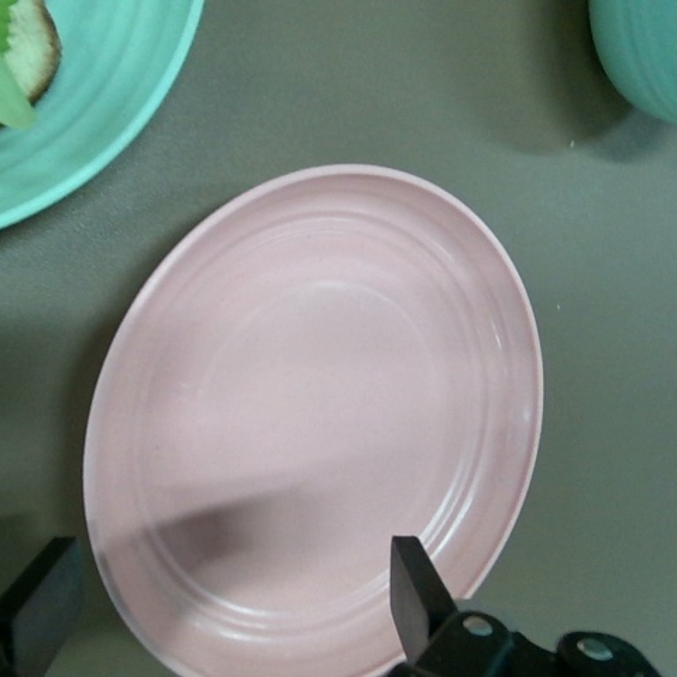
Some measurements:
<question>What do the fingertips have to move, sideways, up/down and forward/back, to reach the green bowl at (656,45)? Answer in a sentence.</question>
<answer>To touch the green bowl at (656,45), the robot must shift its gripper 169 mm right, 180 mm up and 76 mm forward.</answer>
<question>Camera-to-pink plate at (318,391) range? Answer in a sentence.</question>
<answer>Measured from the camera, the pink plate at (318,391) is 216 mm away.</answer>
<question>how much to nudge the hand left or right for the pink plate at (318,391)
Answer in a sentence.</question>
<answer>The off-center distance of the pink plate at (318,391) from the gripper centerline is 29 mm right.</answer>
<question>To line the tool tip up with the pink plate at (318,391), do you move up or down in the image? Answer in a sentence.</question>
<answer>As shown by the wrist cam, the gripper reaches the pink plate at (318,391) in aim by moving up.</answer>
